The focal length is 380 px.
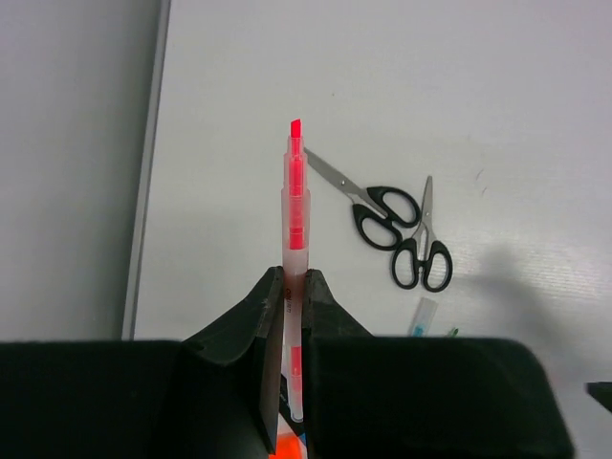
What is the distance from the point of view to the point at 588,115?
0.367 meters

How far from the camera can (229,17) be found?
0.416 metres

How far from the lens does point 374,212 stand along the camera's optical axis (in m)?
0.379

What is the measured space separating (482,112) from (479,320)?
21.0 cm

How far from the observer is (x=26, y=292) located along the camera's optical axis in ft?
1.206

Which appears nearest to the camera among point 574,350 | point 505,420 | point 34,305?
point 505,420

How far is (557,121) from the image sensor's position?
1.212 feet

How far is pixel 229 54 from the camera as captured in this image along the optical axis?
413 mm

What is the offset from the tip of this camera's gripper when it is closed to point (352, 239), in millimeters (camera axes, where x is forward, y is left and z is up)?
(235, -51, 11)

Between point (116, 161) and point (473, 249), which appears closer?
point (473, 249)

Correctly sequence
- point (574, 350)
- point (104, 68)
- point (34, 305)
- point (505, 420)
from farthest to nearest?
point (104, 68), point (34, 305), point (574, 350), point (505, 420)

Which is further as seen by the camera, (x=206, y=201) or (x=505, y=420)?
(x=206, y=201)

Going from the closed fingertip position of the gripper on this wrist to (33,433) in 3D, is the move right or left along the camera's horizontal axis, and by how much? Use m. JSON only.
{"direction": "left", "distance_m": 0.016}

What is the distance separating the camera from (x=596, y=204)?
0.361 meters

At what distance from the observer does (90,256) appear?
1.478 ft

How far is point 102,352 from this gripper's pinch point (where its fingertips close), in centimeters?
11.6

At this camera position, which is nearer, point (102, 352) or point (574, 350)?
point (102, 352)

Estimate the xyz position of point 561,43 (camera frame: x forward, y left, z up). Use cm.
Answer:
(37.4, -25.6, 19.3)

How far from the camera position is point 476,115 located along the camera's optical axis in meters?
0.379

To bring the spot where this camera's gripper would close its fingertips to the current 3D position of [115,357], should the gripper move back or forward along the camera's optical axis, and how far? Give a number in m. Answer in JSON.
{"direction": "back", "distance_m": 0.116}

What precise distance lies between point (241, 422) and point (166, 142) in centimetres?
40.2

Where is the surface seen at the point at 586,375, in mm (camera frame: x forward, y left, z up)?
(352, -265, -135)

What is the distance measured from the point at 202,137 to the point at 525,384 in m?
0.419

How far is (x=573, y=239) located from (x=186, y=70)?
44.2 cm

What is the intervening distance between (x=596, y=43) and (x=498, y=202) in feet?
0.611

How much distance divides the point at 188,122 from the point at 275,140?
101mm

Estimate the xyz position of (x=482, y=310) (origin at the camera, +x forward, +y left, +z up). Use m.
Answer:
(0.367, -0.171, -0.075)
